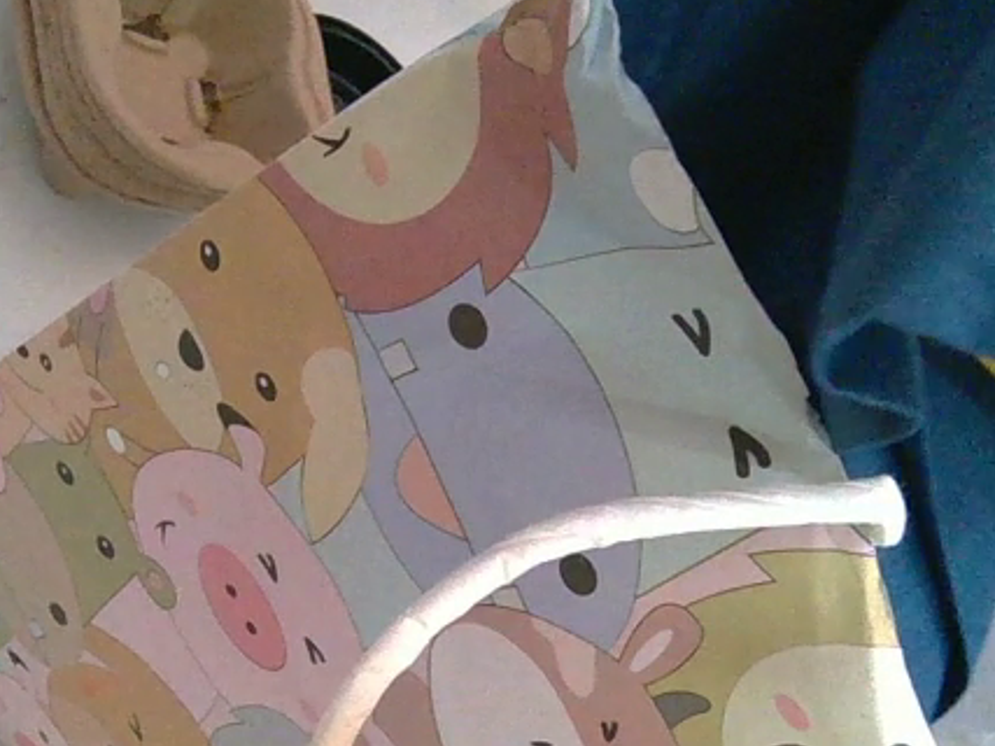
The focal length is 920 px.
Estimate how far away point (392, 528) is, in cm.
14.0
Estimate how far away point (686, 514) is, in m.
0.100
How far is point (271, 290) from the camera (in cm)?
14.1
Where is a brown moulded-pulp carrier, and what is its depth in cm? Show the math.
Location: (173, 47)
Edges: (22, 59), (325, 59)
Size in the image = 325 - 22 = 303 px
Actual size ~ 11.0 cm
Depth = focal length * actual size / size in the image = 920 * 11.0 / 303 = 33.4 cm
